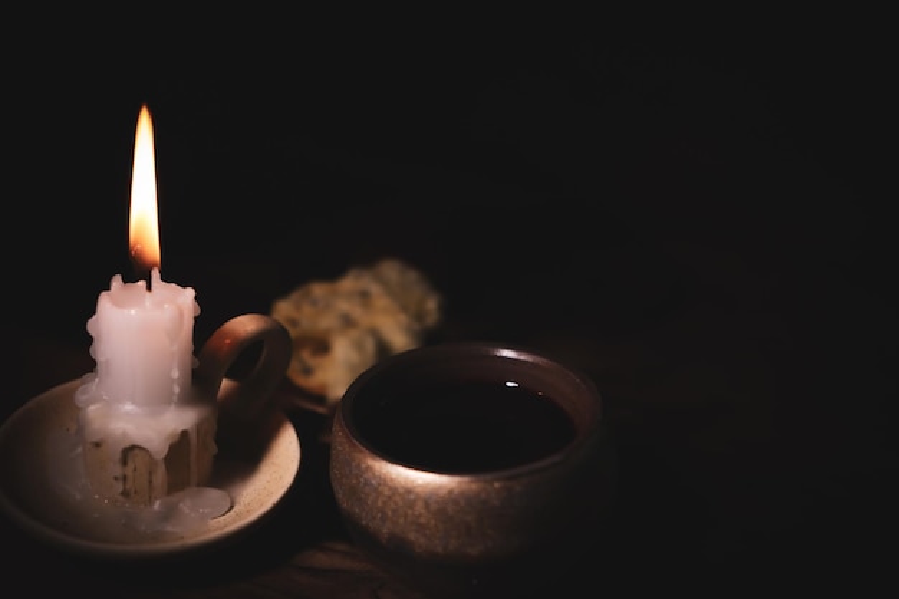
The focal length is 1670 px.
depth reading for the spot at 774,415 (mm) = 411
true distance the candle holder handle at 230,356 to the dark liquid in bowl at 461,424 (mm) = 55
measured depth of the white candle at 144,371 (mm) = 359
